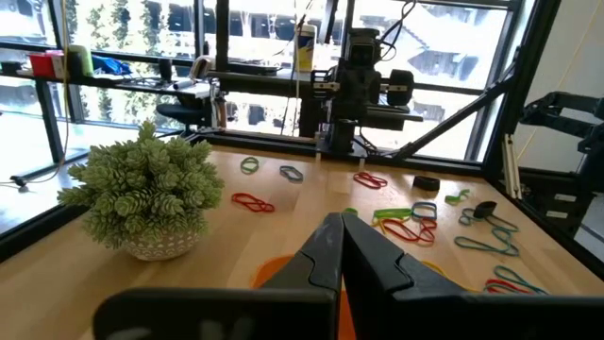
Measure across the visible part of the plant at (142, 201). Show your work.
True size ≈ 10.4 cm
Endpoints: (131, 141), (150, 241)
Size in the image = √((150 - 131)² + (241 - 141)²) = 102 px
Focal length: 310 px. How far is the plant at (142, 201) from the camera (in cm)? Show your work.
Distance from the camera = focal length × true size / size in the image = 310 × 10.4 / 102 = 31.6 cm
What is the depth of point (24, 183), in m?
2.402
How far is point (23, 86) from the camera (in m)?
3.074
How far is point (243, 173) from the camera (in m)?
0.624
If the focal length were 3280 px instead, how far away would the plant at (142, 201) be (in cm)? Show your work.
Distance from the camera = focal length × true size / size in the image = 3280 × 10.4 / 102 = 334.4 cm
